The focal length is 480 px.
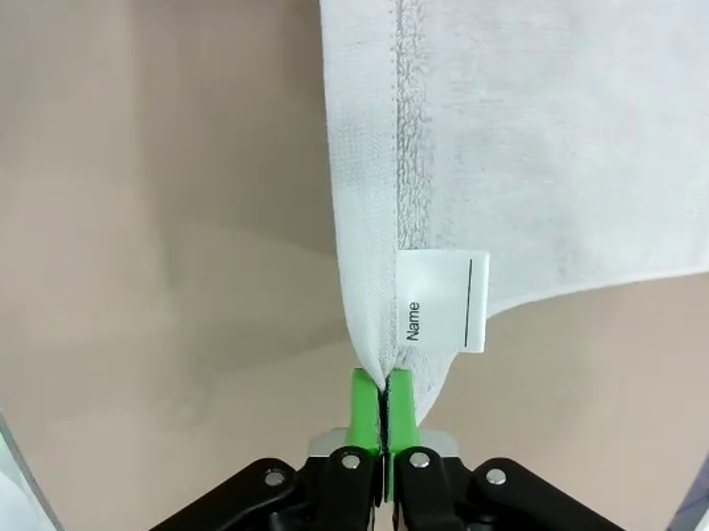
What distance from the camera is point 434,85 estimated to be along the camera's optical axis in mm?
188

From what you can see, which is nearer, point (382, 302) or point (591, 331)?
point (382, 302)

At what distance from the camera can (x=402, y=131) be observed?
192 millimetres

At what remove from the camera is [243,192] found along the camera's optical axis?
8.11 inches

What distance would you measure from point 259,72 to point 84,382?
179mm

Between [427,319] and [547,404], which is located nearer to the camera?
[427,319]

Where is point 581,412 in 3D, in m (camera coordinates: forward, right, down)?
(0.302, 0.159, 0.103)

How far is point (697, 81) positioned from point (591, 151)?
0.10m

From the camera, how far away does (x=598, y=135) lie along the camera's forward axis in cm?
21.7

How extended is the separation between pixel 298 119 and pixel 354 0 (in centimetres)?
7.0

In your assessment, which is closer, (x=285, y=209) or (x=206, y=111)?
(x=206, y=111)

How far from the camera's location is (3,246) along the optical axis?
190 millimetres

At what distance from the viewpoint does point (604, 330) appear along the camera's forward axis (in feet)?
0.91

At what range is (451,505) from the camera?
88 millimetres

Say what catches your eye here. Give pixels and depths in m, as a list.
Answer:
- towel (563, 126): 0.205 m
- white label (443, 299): 0.151 m

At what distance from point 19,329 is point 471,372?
0.821 ft

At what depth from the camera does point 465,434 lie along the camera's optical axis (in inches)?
11.22

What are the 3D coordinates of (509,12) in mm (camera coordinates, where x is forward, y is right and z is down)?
(182, 66, -110)
